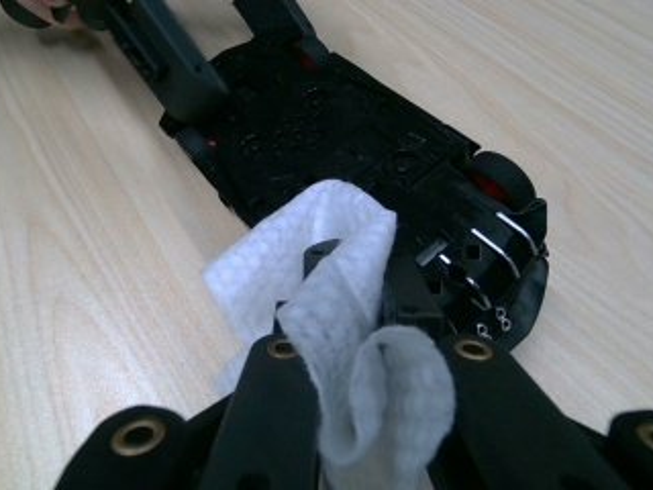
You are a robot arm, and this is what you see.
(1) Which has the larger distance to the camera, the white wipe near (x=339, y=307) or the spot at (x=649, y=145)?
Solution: Farther: the spot at (x=649, y=145)
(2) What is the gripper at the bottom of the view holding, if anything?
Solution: A white cloth or wipe
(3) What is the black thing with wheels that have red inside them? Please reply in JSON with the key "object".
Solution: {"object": "toy car, apparently upside down"}
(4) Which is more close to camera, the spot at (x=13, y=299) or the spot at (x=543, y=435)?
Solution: The spot at (x=543, y=435) is nearer the lens.
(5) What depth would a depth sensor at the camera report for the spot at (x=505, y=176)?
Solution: Looks like 104 mm.
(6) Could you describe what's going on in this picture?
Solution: A robot gripper with black jaws is at the bottom of the view, over a light wood-grain surface. A crumpled white cloth or wipe is between its jaws, resting partly against a black object that looks like an upturned toy car. Another dark gripper-like part reaches in from the top left.
